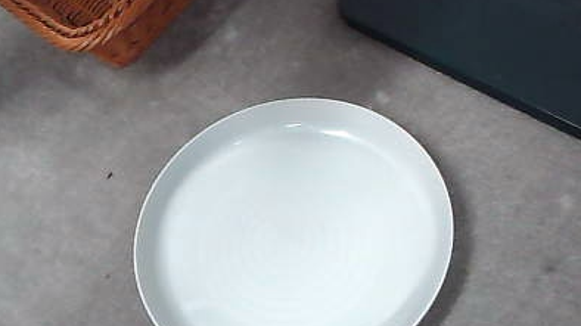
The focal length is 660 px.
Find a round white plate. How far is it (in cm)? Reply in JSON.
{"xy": [292, 242], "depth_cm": 39.7}
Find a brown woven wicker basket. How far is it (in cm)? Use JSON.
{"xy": [145, 3], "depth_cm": 44.3}
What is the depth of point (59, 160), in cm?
48.4
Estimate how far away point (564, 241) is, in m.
0.36
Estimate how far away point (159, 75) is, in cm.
49.0
